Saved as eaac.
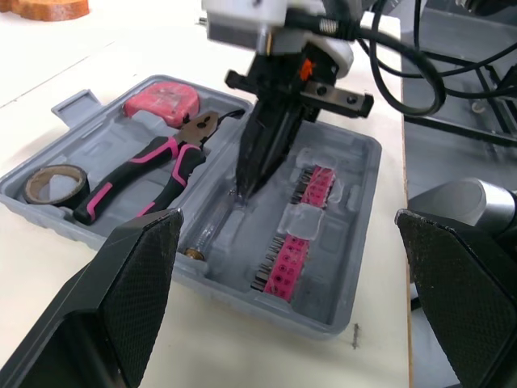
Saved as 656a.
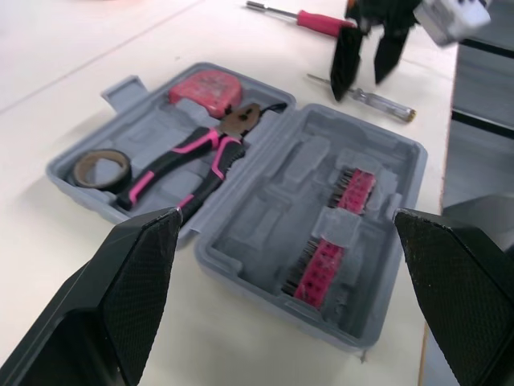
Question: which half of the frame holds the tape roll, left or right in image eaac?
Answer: left

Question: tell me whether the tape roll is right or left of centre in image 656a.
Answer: left

